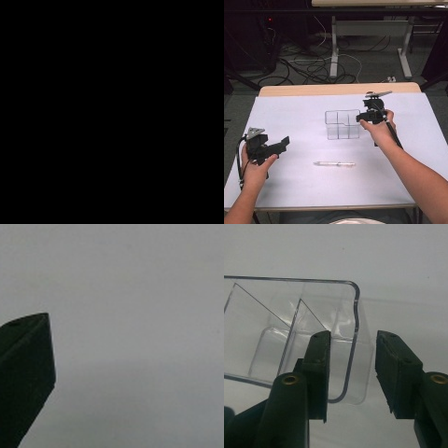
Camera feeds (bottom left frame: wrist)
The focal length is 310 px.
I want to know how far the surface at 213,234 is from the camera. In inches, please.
about 11.2in
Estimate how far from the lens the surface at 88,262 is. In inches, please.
about 9.7in
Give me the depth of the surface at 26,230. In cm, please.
about 26.0cm
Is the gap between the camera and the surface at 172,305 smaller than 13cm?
nope
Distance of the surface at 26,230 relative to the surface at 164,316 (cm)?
about 13.1cm
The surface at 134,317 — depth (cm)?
about 21.6cm
